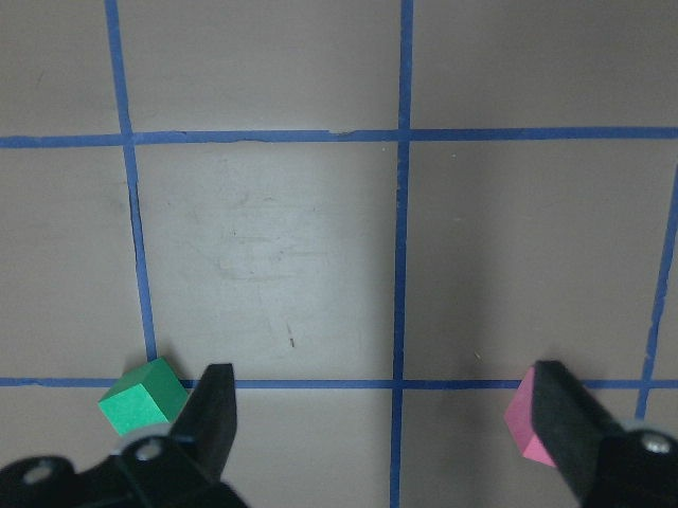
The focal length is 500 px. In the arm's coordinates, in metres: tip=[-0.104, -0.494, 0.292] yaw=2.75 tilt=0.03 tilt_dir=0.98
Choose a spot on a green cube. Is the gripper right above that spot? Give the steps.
Green cube: pixel (149, 396)
Where the gripper would land: (369, 221)
Gap right in the picture ≈ -0.195 m
Gap up in the picture ≈ -0.146 m
Picture right, in the arm's axes = (cos(yaw), sin(yaw)) = (cos(2.75), sin(2.75)) = (-0.924, 0.382)
Picture up, in the arm's axes = (-sin(yaw), cos(yaw)) = (-0.382, -0.924)
Move = gap right × picture right + gap up × picture up = -0.195 × (-0.924, 0.382) + (-0.146) × (-0.382, -0.924) = (0.236, 0.060) m
Target = tip + move = (-0.104, -0.494) + (0.236, 0.060) = (0.132, -0.434) m
Distance to move = √(0.236² + 0.060²) = 0.244 m
Lined up (within 0.02 m)? 0.244 ≥ 0.02, so no
